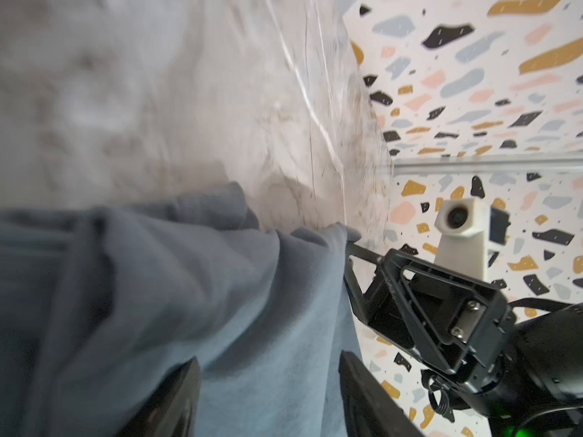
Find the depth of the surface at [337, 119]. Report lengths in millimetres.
232 millimetres
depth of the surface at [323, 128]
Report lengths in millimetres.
203 millimetres
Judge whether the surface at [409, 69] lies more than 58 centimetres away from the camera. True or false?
false
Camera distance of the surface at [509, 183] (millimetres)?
591 millimetres
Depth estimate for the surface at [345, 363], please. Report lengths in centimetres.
8.6 centimetres
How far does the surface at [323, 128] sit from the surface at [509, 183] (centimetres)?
59.3 centimetres
